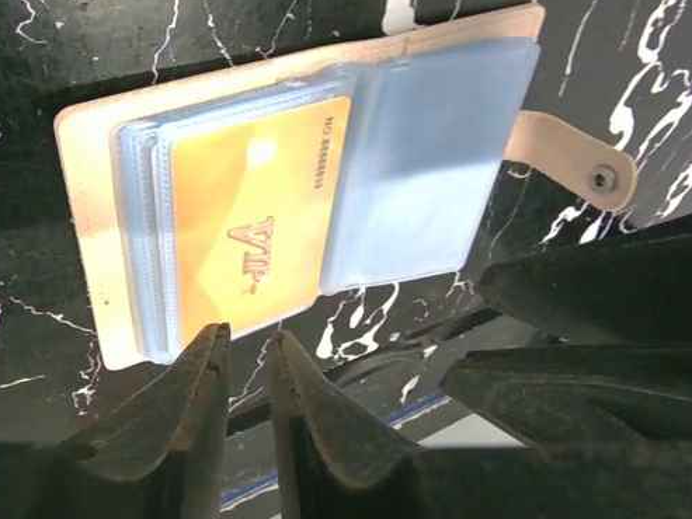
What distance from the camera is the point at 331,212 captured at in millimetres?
198

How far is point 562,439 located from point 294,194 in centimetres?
9.6

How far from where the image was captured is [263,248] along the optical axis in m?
0.189

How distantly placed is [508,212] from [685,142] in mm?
131

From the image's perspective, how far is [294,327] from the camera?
0.837 ft

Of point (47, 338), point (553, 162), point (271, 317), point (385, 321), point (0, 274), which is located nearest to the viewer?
point (0, 274)

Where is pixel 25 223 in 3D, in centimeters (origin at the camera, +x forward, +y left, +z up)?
(14.7, 8.3, 0.9)

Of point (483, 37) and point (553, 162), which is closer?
point (483, 37)

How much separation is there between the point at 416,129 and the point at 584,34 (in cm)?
8.3

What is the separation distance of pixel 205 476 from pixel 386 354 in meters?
0.235

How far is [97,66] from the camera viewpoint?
0.133 m

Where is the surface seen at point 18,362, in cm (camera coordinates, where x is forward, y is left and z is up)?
(17.7, 10.2, -3.2)

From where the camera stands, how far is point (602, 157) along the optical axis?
0.735 feet

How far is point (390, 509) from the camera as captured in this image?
40mm

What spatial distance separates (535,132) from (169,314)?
0.501ft

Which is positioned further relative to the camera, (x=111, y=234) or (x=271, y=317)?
(x=271, y=317)

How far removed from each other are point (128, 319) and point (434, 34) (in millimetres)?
126

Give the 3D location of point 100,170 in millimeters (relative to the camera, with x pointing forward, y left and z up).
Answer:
(145, 61, 22)

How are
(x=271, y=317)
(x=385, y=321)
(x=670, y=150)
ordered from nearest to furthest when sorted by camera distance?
(x=271, y=317) < (x=385, y=321) < (x=670, y=150)

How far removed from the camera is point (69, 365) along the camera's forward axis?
7.52 inches

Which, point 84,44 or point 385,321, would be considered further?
point 385,321

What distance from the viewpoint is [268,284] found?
0.202 m

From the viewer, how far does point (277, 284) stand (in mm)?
205
